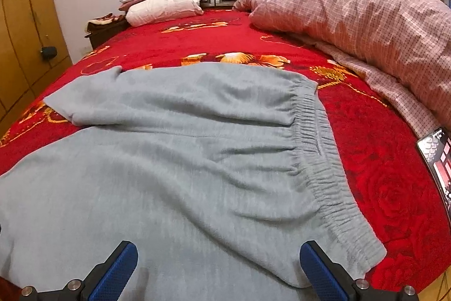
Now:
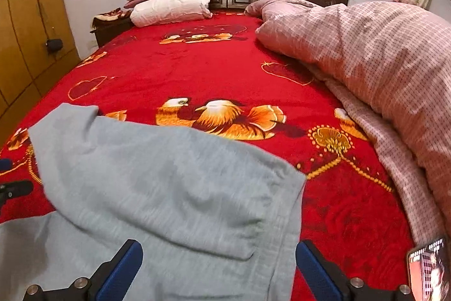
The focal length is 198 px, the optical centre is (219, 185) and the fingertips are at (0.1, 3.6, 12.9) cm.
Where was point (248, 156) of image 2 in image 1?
[269, 73]
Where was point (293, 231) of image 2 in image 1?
[320, 107]
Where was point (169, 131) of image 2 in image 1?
[198, 65]
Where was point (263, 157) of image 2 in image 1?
[281, 73]
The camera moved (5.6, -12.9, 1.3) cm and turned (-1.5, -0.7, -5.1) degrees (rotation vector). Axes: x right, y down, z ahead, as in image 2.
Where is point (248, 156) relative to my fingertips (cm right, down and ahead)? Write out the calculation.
In image 1: (269, 73)
Lens distortion: too large to triangulate
Depth by eye ≈ 22.9 cm
Right of the camera = (x - centre x) · depth / focal length = (248 - 219) · 22.9 / 198 = 3.4 cm
Down from the camera = (y - centre y) · depth / focal length = (156 - 185) · 22.9 / 198 = -3.4 cm
From the fingertips = (right, down, depth) - fingertips = (3.4, -3.4, 22.9) - (0.1, 3.6, 12.9) = (3.3, -7.0, 10.0) cm
Between the fingers? no
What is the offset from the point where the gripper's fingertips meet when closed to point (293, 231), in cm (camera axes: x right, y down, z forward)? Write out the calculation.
In image 1: (320, 107)
Lens distortion: too large to triangulate
Depth by eye ≈ 17.9 cm
Right of the camera ≈ 7.2 cm
Down from the camera ≈ 4.4 cm
From the fingertips = (right, down, depth) - fingertips = (7.2, 4.4, 17.9) - (0.1, 3.6, 12.9) = (7.1, 0.8, 5.0) cm
Between the fingers? no
